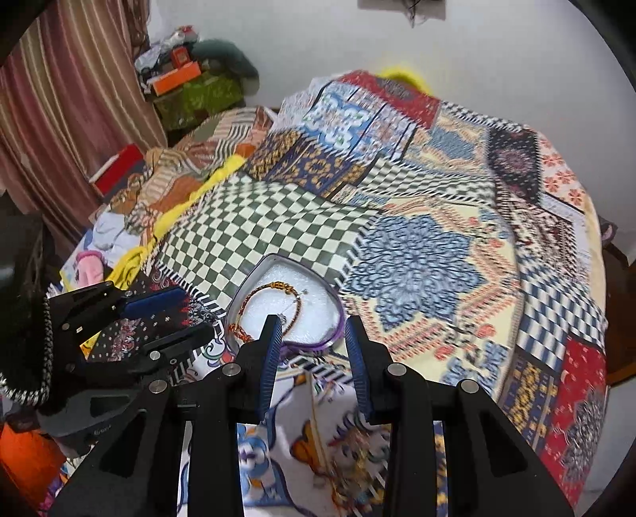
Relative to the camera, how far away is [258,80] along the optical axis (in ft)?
4.060

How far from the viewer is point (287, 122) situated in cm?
45.1

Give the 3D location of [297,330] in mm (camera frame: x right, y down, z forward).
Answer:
(-10, 53, 190)

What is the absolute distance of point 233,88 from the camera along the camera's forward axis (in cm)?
124.6

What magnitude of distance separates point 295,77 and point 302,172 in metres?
1.234

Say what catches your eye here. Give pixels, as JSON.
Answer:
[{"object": "red-and-gold beaded bracelet", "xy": [254, 298]}]

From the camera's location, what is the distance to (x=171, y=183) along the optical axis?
662 mm

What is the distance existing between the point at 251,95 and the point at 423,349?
176.9 cm

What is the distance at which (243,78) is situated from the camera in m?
1.234

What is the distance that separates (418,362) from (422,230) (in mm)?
142

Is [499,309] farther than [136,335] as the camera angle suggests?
No

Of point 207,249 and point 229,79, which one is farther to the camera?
point 229,79

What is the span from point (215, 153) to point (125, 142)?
3.443 feet

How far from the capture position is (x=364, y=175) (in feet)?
1.203

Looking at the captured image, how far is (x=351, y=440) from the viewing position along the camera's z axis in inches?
5.14

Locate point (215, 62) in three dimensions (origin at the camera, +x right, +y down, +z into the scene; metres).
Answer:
(-0.544, -1.158, 0.989)

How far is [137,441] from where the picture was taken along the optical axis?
4.6 centimetres
